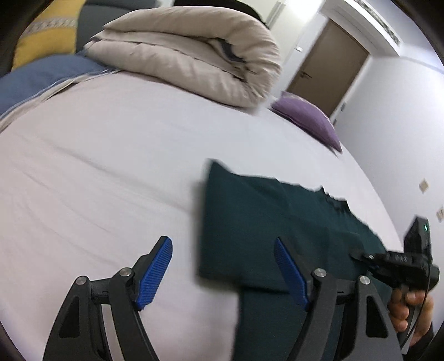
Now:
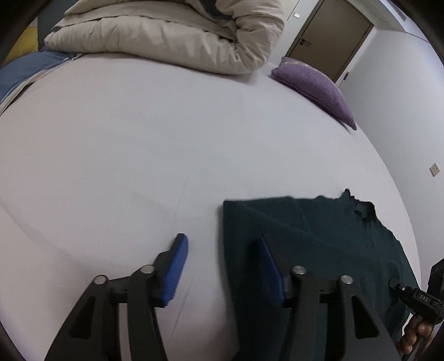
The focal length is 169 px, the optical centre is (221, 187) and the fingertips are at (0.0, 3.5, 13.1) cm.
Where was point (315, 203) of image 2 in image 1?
[293, 189]
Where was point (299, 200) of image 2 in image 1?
[281, 184]
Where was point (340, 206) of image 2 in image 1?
[314, 195]
